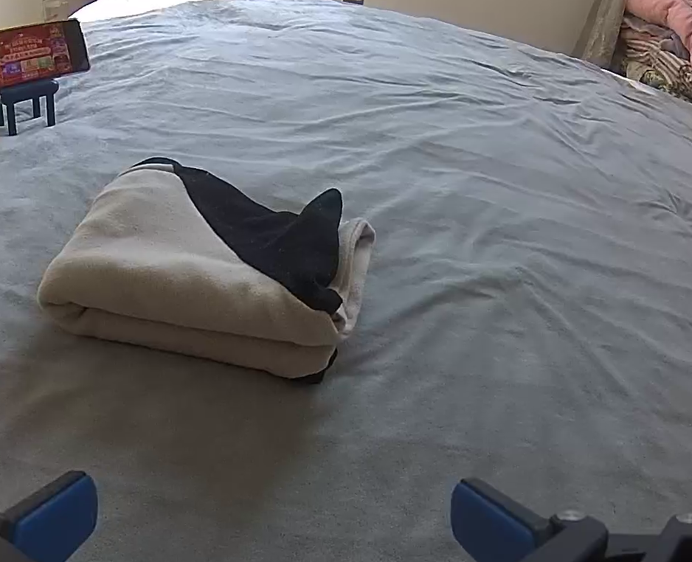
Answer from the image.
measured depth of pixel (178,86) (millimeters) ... 668
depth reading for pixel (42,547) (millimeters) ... 86
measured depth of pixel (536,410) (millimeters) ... 339
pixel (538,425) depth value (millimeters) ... 330
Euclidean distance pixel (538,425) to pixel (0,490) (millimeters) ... 324
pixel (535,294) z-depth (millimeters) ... 435
